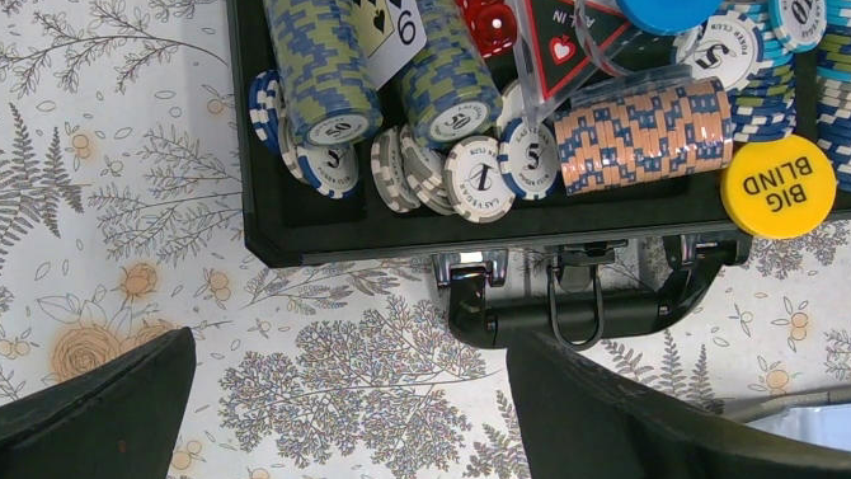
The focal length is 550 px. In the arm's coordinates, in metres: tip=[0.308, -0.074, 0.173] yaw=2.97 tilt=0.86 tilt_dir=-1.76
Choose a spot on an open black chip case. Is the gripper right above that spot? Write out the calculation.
Open black chip case: pixel (253, 155)
Spot straight below the gripper: (350, 303)
Offset right in the image ≈ -0.046 m
Offset up in the image ≈ 0.072 m
Image right, in the arm's axes = (cos(yaw), sin(yaw)) = (cos(2.97), sin(2.97)) = (-0.985, 0.171)
Image up, in the arm's axes = (-sin(yaw), cos(yaw)) = (-0.171, -0.985)
Move = offset right · image right + offset up · image up = -0.046 · (-0.985, 0.171) + 0.072 · (-0.171, -0.985) = (0.033, -0.079) m
Goal = tip + move = (0.308, -0.074) + (0.033, -0.079) = (0.341, -0.153) m
Distance to move = √(0.033² + (-0.079)²) = 0.086 m
Lined up (within 0.02 m)? 0.086 ≥ 0.02, so no
